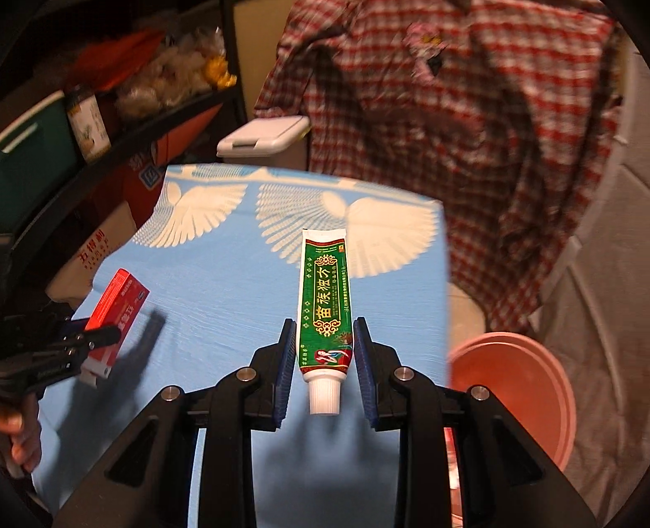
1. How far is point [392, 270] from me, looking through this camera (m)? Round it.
0.29 m.
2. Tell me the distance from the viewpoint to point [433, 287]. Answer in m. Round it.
0.26 m.
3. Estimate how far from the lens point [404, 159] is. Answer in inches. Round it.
23 in.
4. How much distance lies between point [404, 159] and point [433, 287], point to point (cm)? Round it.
45 cm.
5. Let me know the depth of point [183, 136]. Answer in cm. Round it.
52 cm.
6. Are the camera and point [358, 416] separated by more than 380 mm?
No.
